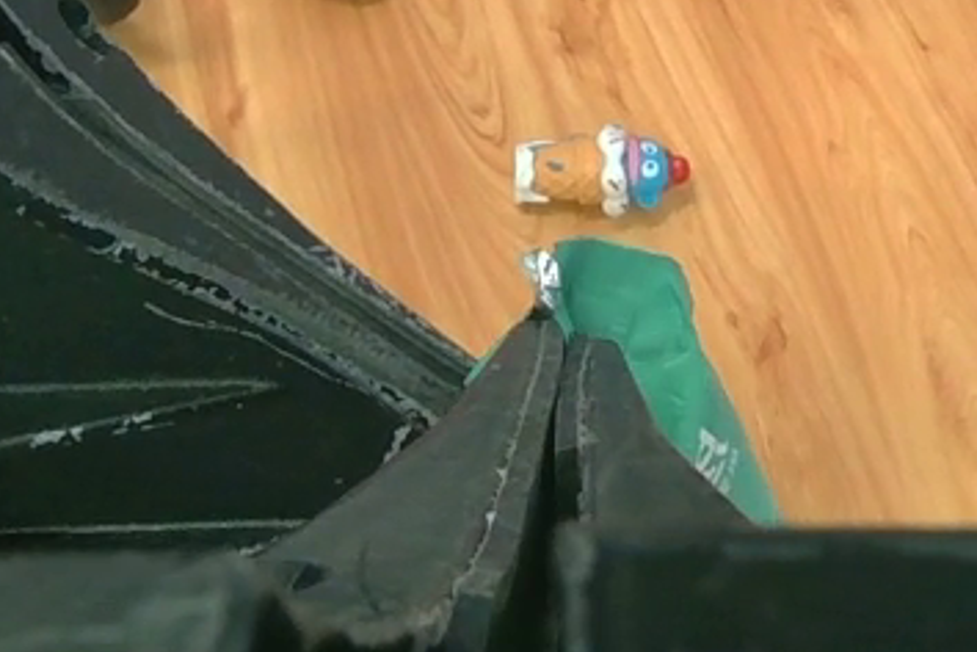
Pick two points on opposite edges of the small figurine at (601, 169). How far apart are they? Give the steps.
Actual size ≈ 7.9 cm
Endpoints: (514, 169), (688, 169)
Apparent size = 688 - 514 = 174 px
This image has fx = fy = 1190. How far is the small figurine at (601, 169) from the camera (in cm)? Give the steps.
Depth = focal length × actual size / apparent size = 1190 × 7.9 / 174 = 54.0 cm
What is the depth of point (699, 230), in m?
0.561
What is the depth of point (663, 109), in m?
0.589
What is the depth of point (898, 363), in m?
0.547
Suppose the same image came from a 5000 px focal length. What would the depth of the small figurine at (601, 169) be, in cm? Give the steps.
Depth = focal length × actual size / apparent size = 5000 × 7.9 / 174 = 227.0 cm
